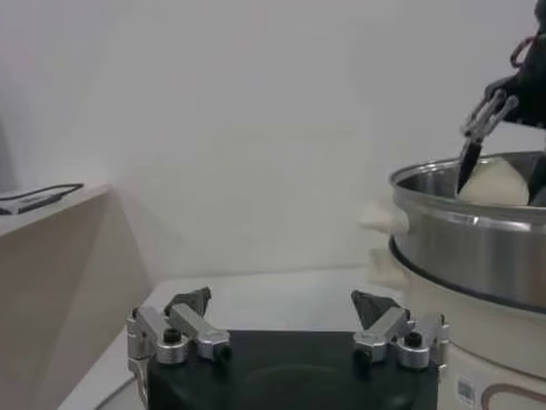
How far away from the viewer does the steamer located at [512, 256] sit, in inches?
9.7 inches.
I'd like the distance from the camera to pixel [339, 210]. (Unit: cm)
68.3 centimeters.
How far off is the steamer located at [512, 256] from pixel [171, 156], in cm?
57.2 centimeters.
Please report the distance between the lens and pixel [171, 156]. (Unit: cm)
68.1 centimeters.
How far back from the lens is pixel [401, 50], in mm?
617 millimeters.
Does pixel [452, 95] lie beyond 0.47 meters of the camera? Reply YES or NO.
YES.
